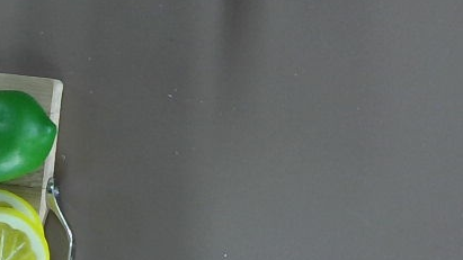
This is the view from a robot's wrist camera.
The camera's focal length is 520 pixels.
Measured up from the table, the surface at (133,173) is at 0 centimeters.
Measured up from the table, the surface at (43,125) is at 5 centimeters.
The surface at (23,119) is 5 centimeters above the table.
